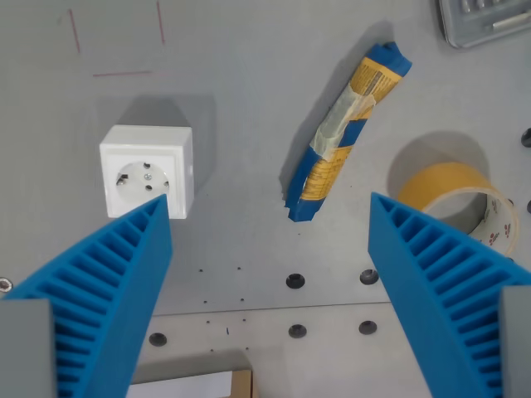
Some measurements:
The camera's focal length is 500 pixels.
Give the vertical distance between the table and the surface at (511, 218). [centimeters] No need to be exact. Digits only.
5

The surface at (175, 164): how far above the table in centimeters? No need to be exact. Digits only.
5

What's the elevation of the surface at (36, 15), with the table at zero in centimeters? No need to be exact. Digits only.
0

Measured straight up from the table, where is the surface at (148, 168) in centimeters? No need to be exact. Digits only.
3

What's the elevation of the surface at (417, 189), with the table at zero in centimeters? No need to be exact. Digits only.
2

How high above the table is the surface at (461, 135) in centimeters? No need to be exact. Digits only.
0

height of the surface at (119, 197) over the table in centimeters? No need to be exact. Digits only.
5

